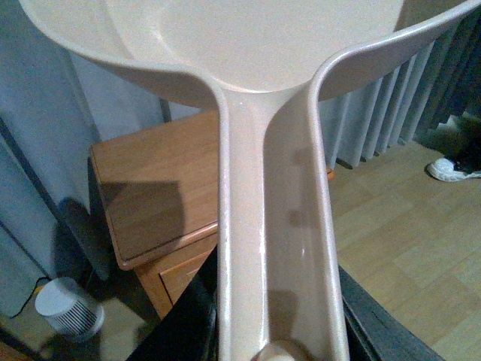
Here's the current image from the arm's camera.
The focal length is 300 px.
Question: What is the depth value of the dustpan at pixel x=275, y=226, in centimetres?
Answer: 9.0 cm.

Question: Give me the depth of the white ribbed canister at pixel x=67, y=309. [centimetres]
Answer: I'd say 78.4 cm.

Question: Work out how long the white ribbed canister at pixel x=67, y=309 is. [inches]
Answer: Approximately 8.2 in.

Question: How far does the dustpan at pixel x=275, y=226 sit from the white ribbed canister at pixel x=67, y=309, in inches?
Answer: Estimated: 35.2 in.

